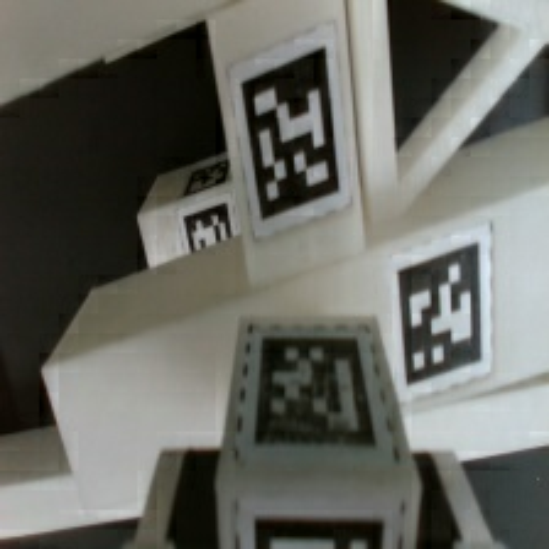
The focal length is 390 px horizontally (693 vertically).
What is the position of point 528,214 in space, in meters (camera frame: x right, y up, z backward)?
(0.057, 0.007, -0.089)

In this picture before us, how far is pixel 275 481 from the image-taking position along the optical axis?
0.197ft

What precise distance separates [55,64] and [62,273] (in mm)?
142

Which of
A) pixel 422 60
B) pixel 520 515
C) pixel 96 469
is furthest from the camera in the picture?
pixel 520 515

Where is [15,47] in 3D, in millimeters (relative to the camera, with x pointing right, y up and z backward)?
(-60, 28, -88)

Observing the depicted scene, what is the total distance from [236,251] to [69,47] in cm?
4.9

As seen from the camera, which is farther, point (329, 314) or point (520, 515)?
point (520, 515)

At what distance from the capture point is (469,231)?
91 mm

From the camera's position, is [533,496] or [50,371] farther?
[533,496]

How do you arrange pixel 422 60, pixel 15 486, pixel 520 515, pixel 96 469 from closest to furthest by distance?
1. pixel 96 469
2. pixel 422 60
3. pixel 15 486
4. pixel 520 515

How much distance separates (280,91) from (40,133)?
165mm

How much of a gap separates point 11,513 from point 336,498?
217mm

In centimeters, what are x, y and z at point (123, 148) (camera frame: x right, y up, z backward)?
(-7.8, 3.4, -19.5)

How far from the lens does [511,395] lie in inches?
6.72

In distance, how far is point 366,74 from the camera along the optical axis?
89mm

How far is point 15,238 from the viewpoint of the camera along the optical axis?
0.21m

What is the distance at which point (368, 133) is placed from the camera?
0.09 metres

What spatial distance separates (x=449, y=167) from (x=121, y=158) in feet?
0.51

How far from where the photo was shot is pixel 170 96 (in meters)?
0.19

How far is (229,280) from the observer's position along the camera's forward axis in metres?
0.10

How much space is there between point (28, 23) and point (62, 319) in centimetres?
15.2

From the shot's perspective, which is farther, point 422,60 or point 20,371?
point 20,371

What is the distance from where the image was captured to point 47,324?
8.57 inches
